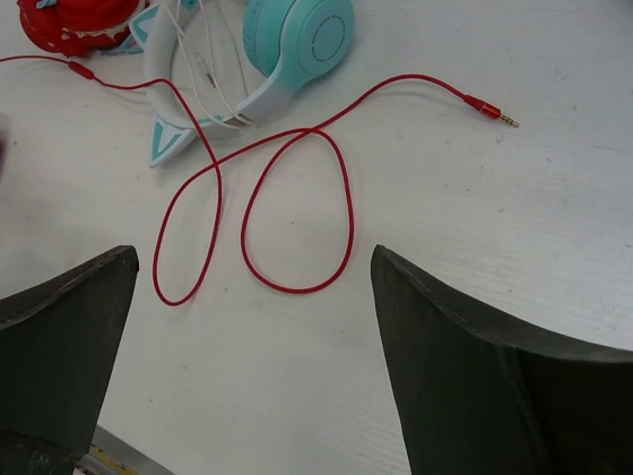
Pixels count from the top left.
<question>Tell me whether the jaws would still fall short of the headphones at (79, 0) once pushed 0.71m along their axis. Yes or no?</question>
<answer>No.</answer>
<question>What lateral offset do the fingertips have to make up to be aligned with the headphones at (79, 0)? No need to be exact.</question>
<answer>Left by 0.18m.</answer>
